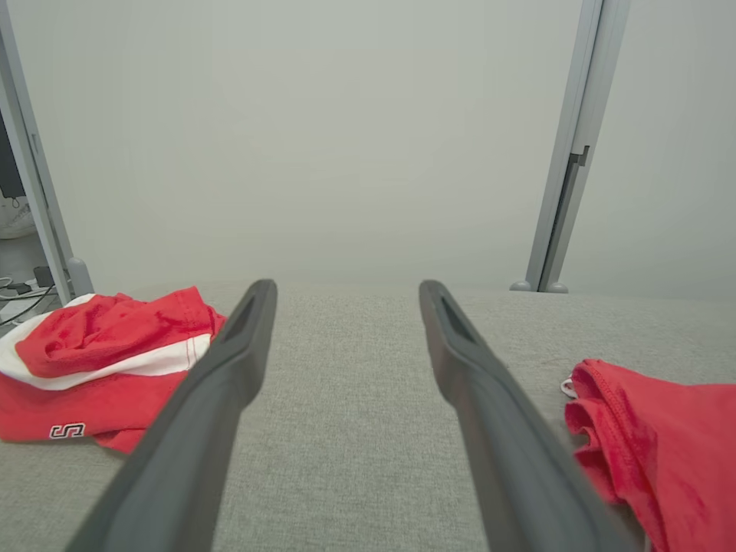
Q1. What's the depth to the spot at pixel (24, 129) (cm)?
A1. 74.9

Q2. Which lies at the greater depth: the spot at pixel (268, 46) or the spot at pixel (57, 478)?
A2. spot at pixel (268, 46)

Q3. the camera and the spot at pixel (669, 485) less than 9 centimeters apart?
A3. nope

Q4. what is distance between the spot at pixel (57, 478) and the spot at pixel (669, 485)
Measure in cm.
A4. 34.5

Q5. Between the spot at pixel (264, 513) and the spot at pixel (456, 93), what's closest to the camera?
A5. spot at pixel (264, 513)

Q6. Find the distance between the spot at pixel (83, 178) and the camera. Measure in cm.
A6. 72.9

